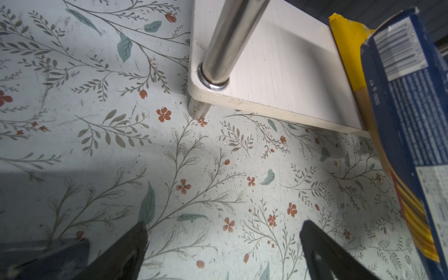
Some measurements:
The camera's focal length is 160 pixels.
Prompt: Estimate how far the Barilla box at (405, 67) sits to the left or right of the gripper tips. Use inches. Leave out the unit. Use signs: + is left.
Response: -6.2

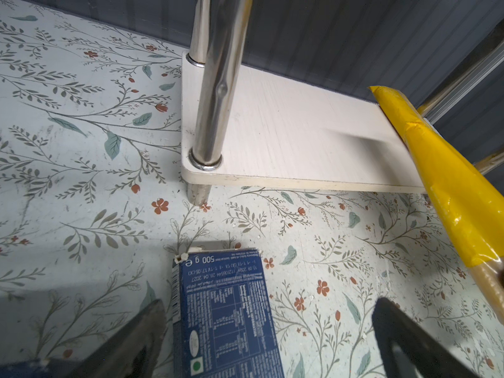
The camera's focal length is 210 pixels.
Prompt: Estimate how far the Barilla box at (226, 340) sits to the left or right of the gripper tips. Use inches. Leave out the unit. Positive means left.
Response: 1.2

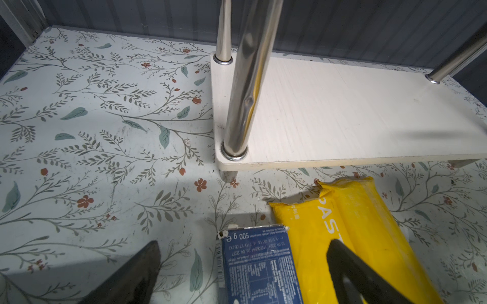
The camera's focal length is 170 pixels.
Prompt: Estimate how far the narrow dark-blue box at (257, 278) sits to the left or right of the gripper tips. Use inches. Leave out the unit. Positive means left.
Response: -0.5

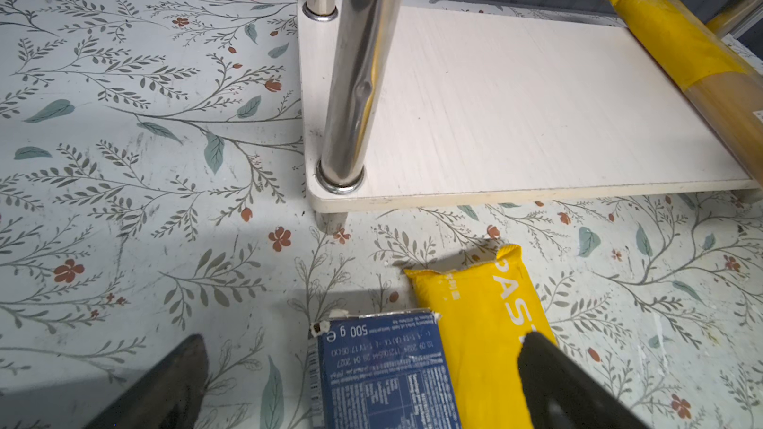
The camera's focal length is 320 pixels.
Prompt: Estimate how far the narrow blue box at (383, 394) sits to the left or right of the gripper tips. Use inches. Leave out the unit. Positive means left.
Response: -0.4

